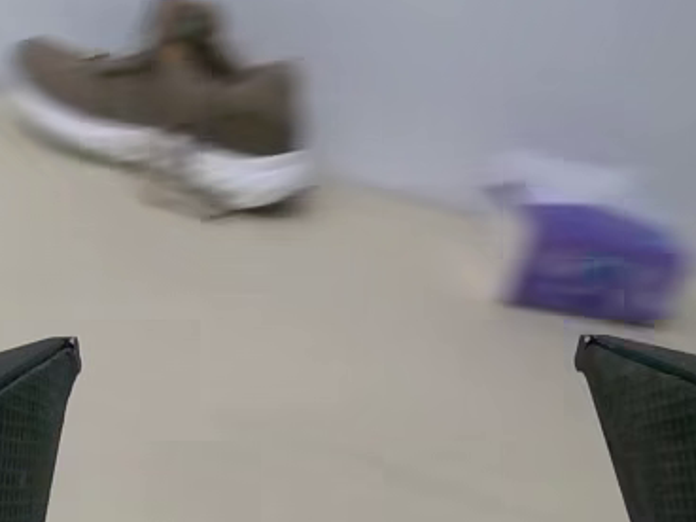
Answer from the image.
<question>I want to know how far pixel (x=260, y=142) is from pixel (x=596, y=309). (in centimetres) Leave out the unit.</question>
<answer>27.9</answer>
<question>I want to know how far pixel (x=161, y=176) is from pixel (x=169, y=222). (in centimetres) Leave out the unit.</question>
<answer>3.7</answer>
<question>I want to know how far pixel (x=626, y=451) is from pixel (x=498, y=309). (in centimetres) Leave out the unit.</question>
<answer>47.0</answer>
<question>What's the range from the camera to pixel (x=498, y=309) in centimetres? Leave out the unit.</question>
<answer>56.1</answer>
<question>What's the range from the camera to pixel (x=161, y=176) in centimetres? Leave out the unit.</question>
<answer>55.5</answer>
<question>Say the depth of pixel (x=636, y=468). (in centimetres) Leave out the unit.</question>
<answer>9.4</answer>
